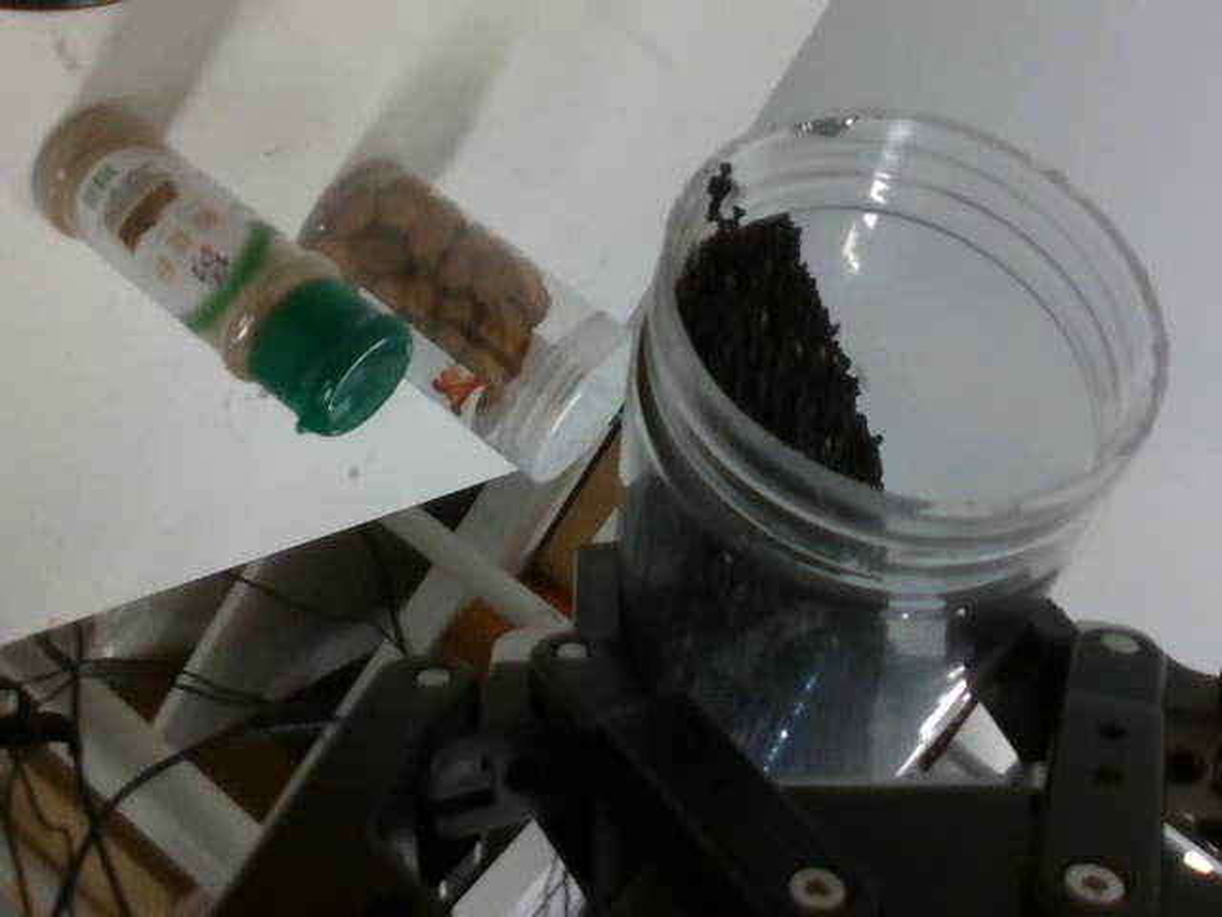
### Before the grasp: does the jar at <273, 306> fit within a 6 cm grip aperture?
yes

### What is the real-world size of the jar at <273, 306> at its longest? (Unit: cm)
10.7 cm

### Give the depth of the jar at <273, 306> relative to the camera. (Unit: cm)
28.2 cm

